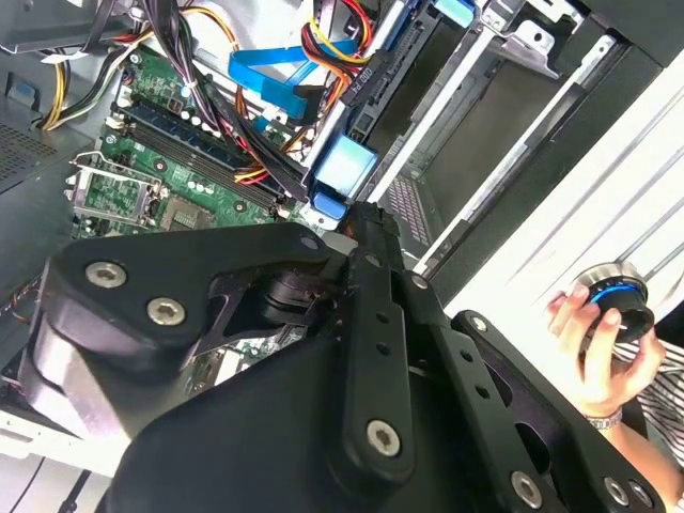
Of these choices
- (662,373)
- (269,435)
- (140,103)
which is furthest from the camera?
(662,373)

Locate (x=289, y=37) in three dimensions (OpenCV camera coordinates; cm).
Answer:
(-3.9, -16.5, 32.2)

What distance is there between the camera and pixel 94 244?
0.075 meters

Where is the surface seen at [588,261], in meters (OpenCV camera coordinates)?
(0.247, 0.007, 0.418)

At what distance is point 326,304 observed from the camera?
11.1 centimetres

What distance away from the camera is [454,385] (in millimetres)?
84

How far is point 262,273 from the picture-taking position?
9.8 cm

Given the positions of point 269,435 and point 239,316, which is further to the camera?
point 239,316

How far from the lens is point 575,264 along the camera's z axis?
42.1 cm

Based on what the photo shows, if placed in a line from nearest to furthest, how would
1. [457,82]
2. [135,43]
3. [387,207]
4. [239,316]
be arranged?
[239,316] → [457,82] → [387,207] → [135,43]

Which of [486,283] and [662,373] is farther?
[662,373]

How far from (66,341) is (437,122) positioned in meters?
0.335

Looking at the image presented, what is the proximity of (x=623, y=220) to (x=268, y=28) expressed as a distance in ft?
1.173

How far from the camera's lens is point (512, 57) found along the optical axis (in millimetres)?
228

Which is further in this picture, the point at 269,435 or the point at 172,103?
the point at 172,103

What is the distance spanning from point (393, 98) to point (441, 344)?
0.463ft

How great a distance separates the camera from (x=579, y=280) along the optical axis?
0.421 metres

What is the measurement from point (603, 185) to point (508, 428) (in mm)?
376

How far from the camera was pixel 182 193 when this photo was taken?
377mm

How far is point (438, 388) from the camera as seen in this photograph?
0.089 m

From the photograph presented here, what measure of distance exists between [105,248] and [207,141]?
0.283 m

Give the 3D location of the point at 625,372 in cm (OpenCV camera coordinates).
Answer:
(28.5, 11.8, 41.8)

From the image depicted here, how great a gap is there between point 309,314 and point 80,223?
37.4 cm
